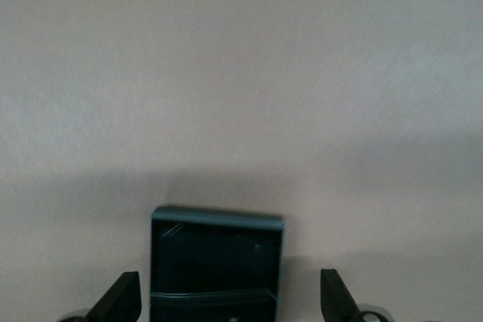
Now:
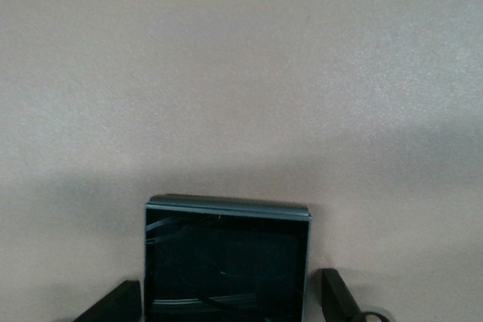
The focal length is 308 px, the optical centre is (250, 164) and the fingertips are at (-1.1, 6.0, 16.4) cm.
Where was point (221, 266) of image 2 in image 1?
[212, 266]
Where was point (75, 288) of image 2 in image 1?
[94, 269]
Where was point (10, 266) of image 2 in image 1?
[40, 248]
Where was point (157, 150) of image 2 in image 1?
[160, 154]
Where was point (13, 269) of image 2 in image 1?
[42, 251]
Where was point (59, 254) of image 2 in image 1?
[80, 240]
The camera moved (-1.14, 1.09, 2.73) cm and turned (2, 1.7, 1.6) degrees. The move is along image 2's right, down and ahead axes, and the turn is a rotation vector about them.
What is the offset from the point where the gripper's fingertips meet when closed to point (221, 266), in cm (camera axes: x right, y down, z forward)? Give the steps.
Same point in image 1: (212, 266)
Lens distortion: small
With the camera's turn undone = (212, 266) rotated by (-2, -1.7, -1.6) degrees = (205, 280)
Parallax in x = 205 - 221 = -16 px
Pixels from centre = 205 - 250 = -45 px
Depth = (focal length * move right - pixels from centre * move ahead) / parallax = (308 * (-1.14) - (-45) * 2.73) / (-16) = (-351.12 - (-122.85)) / (-16) = -228.27 / (-16) = 14.3 cm
Right of the camera = (x - centre x) * depth / focal length = (221 - 250) * 14.3 / 308 = -1.3 cm
Down from the camera = (y - centre y) * depth / focal length = (266 - 164) * 14.3 / 308 = 4.7 cm
Offset = (right, down, depth) - fingertips = (-1.3, 4.7, 14.3) - (-1.1, 6.0, 16.4) = (-0.2, -1.3, -2.1) cm
Would closing now pinch that exact spot? maybe
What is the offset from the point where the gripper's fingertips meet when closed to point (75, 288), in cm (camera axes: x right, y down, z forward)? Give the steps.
Same point in image 1: (94, 269)
Lens distortion: small
With the camera's turn undone = (94, 269) rotated by (-2, -1.7, -1.6) degrees = (83, 288)
Parallax in x = 83 - 75 = 8 px, too small to triangulate
Depth by eye ≈ 15.5 cm
Right of the camera = (x - centre x) * depth / focal length = (75 - 250) * 15.5 / 308 = -8.8 cm
Down from the camera = (y - centre y) * depth / focal length = (288 - 164) * 15.5 / 308 = 6.2 cm
Offset = (right, down, depth) - fingertips = (-8.8, 6.2, 15.5) - (-1.1, 6.0, 16.4) = (-7.7, 0.2, -0.9) cm
Would closing now pinch that exact spot? no
